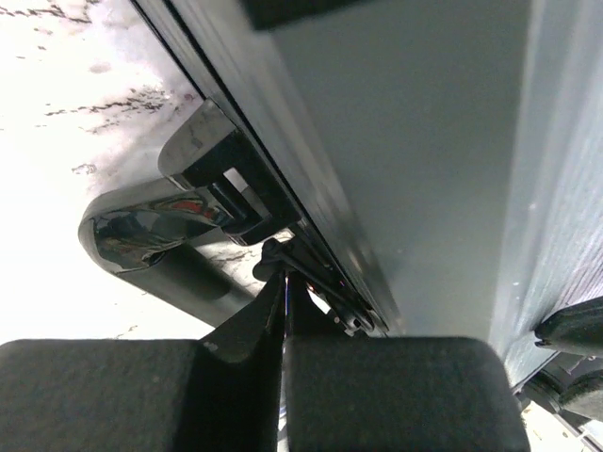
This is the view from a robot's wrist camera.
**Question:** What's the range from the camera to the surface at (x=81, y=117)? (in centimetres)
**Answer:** About 10 centimetres

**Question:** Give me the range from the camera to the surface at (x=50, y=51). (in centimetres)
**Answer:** About 9 centimetres

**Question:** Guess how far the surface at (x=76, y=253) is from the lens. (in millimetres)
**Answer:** About 124 millimetres

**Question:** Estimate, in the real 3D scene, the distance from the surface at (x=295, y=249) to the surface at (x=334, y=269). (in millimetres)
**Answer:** About 18 millimetres

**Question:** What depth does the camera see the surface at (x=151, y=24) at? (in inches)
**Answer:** About 4 inches

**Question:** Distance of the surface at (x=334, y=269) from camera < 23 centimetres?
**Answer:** Yes

